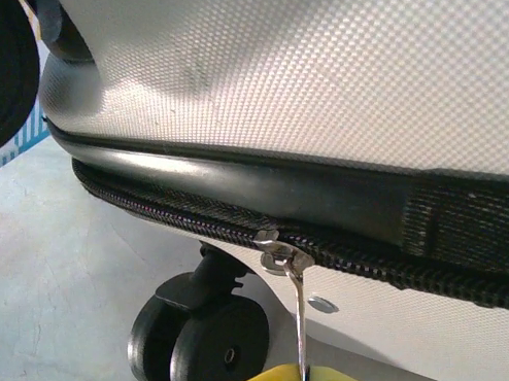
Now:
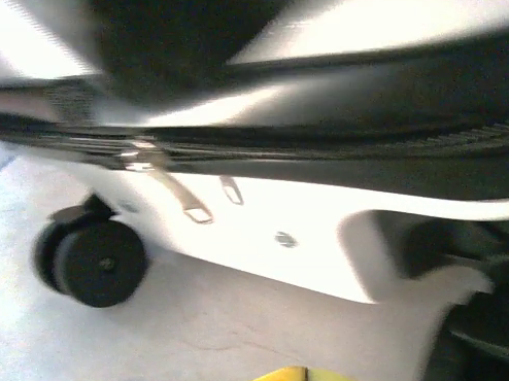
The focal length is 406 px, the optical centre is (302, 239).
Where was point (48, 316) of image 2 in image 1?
[111, 285]
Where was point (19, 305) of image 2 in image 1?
[84, 263]
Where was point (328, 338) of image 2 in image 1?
out of view
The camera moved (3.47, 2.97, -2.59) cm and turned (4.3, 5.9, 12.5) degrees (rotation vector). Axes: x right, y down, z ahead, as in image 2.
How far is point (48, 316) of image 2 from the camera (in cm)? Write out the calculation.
Match in image 1: (111, 285)
Lens distortion: small
Without the rotation = (111, 285) rotated by (-4.3, -5.9, -12.5) degrees = (73, 368)
Shift in y = 368 - 316 = 52 px
Pixels from centre = 368 - 239 = 129 px
Depth = (focal length * move down - pixels from centre * move ahead) / shift = (406 * 2.97 - 129 * (-2.59)) / 52 = (1205.82 - (-334.11)) / 52 = 1539.93 / 52 = 29.6 cm
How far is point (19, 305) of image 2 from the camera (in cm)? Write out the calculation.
Match in image 1: (84, 263)
Lens distortion: small
Without the rotation = (84, 263) rotated by (-4.3, -5.9, -12.5) degrees = (39, 351)
Shift in y = 351 - 305 = 46 px
Pixels from centre = 351 - 239 = 112 px
Depth = (focal length * move down - pixels from centre * move ahead) / shift = (406 * 2.97 - 112 * (-2.59)) / 46 = (1205.82 - (-290.08)) / 46 = 1495.9 / 46 = 32.5 cm
